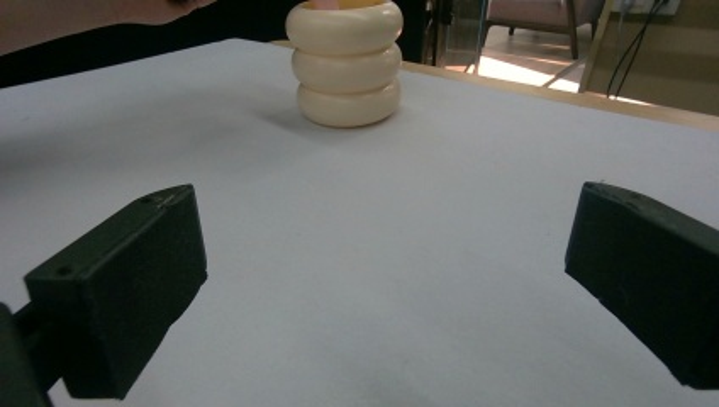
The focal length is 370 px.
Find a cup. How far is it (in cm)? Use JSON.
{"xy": [348, 55], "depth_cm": 30.9}
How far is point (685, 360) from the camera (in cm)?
6.5
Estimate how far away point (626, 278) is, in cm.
7.5
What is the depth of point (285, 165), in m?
0.294
